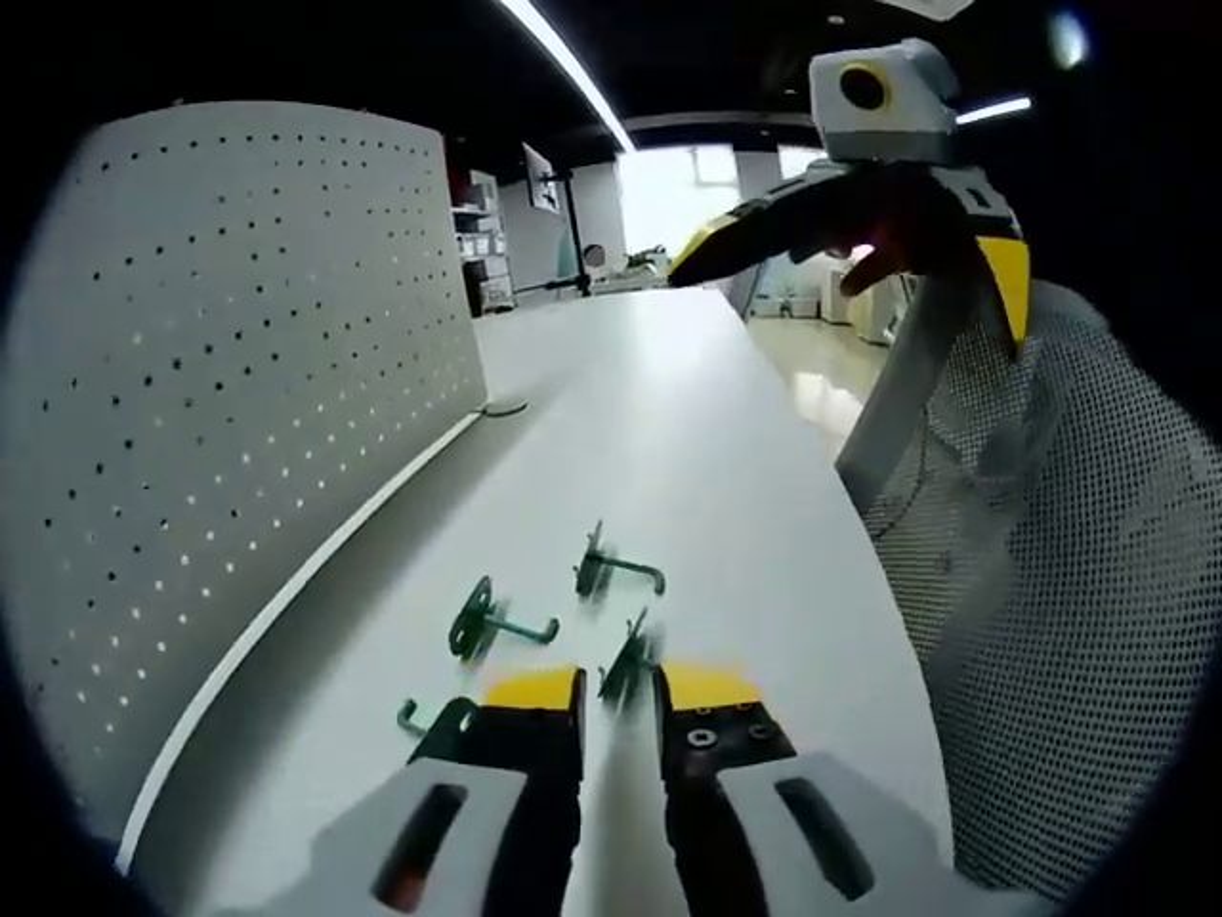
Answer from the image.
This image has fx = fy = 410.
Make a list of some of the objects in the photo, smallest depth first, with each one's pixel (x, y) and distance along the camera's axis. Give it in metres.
1. green metal hook: [621, 682]; 0.150 m
2. green metal hook: [476, 621]; 0.176 m
3. green metal hook: [589, 574]; 0.202 m
4. monitor: [541, 182]; 1.687 m

